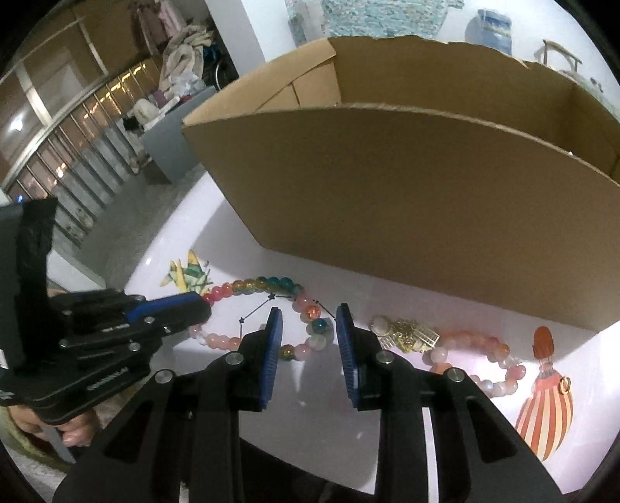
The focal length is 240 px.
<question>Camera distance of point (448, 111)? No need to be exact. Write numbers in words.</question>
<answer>Twenty centimetres</answer>
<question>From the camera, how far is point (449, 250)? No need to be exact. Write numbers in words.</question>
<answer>Nine centimetres</answer>
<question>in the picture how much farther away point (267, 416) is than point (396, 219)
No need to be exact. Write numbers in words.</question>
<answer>Three centimetres</answer>
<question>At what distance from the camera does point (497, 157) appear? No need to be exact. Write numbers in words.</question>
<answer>Four centimetres</answer>
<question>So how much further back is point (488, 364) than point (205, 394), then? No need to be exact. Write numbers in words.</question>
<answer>Four centimetres</answer>
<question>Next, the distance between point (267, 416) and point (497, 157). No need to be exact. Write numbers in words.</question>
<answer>Sixteen centimetres</answer>
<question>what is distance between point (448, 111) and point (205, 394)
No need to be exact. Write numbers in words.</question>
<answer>Thirty-one centimetres</answer>
